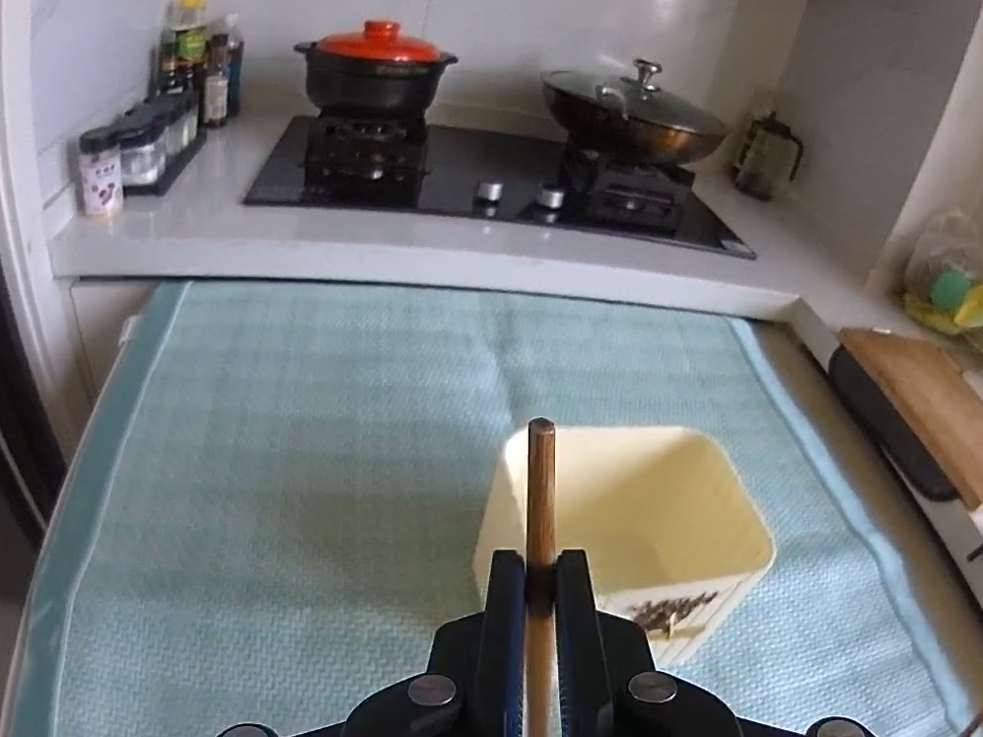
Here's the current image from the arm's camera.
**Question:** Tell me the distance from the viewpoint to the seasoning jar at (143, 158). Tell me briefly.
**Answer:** Looking through the camera, the seasoning jar at (143, 158) is about 64cm away.

